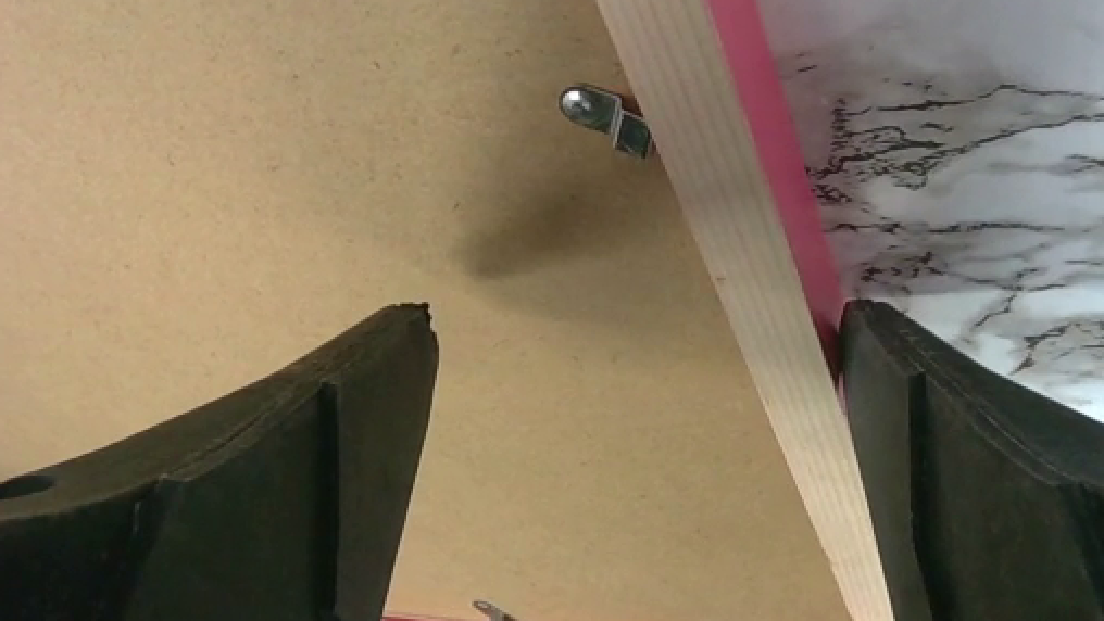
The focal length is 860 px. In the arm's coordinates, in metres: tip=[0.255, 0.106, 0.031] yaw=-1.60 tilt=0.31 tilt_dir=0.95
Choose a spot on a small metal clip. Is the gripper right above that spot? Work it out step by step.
Small metal clip: at (600, 109)
Where the gripper would land: (654, 278)
Offset right in the image ≈ -0.007 m
Offset up in the image ≈ 0.037 m
Image right, in the arm's axes = (cos(yaw), sin(yaw)) = (cos(-1.60), sin(-1.60)) = (-0.029, -1.000)
Image up, in the arm's axes = (-sin(yaw), cos(yaw)) = (1.000, -0.029)
Move = offset right · image right + offset up · image up = -0.007 · (-0.029, -1.000) + 0.037 · (1.000, -0.029) = (0.037, 0.006) m
Goal = tip + move = (0.255, 0.106) + (0.037, 0.006) = (0.292, 0.112) m
Length of the move = √(0.037² + 0.006²) = 0.037 m
Lined up (within 0.02 m)? 0.037 ≥ 0.02, so no
